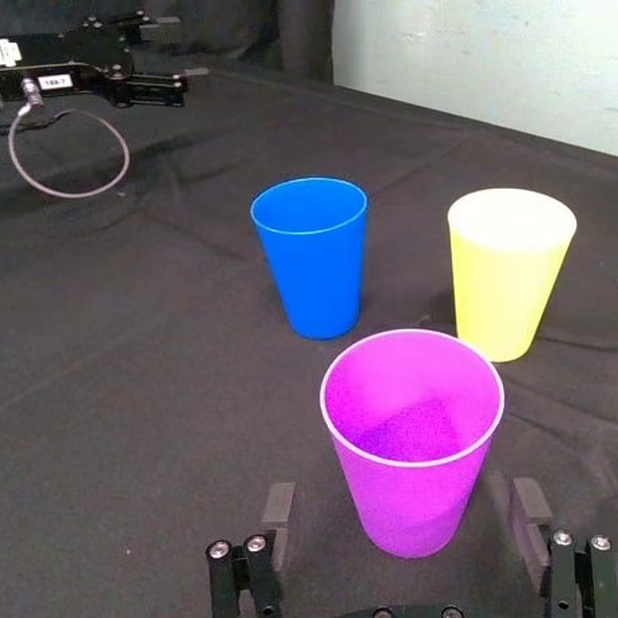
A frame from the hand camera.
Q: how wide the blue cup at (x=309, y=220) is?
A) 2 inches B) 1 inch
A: A) 2 inches
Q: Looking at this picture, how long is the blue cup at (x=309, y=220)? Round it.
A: 4 inches
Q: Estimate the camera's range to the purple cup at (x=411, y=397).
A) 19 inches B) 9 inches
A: B) 9 inches
